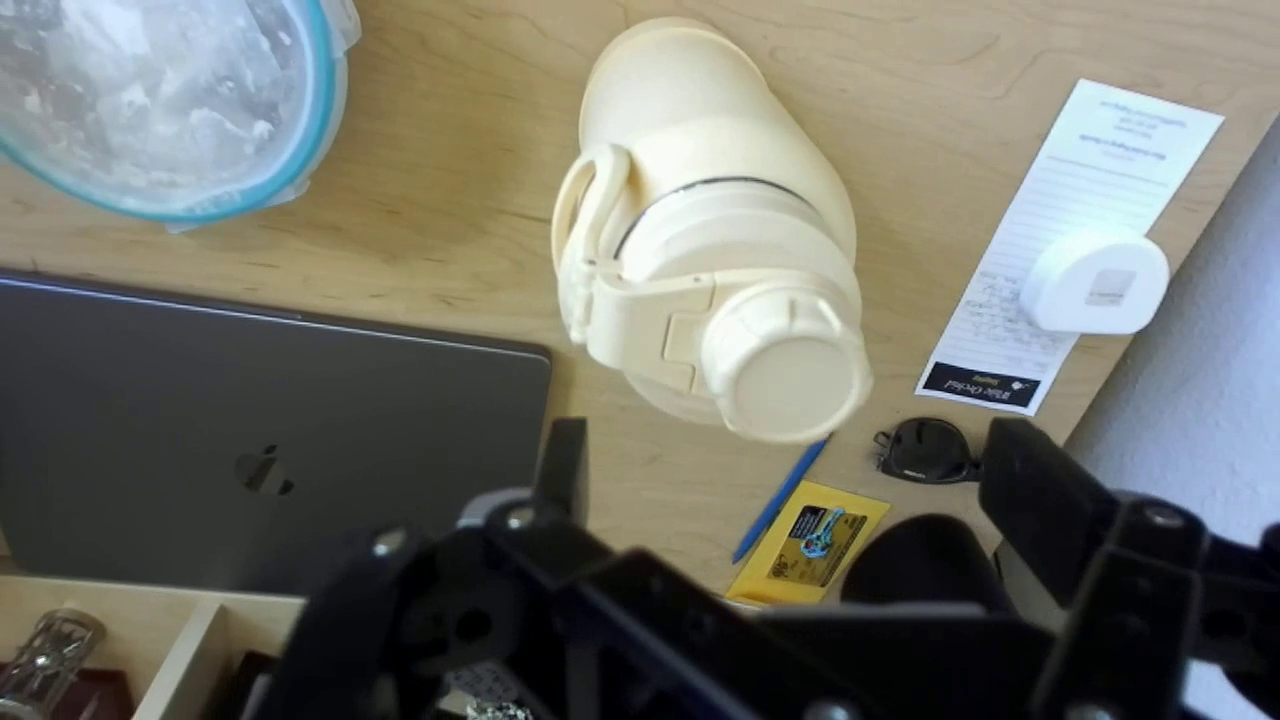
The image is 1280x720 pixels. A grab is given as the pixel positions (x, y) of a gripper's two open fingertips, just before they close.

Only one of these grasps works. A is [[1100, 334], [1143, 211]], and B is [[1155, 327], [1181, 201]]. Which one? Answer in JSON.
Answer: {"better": "A", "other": "slips"}

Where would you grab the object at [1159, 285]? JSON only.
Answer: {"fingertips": [[1067, 337], [1098, 212]]}

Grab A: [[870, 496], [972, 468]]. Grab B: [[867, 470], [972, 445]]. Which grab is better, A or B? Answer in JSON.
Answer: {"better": "B", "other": "slips"}

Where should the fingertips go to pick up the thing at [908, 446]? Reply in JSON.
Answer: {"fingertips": [[865, 447], [968, 456]]}

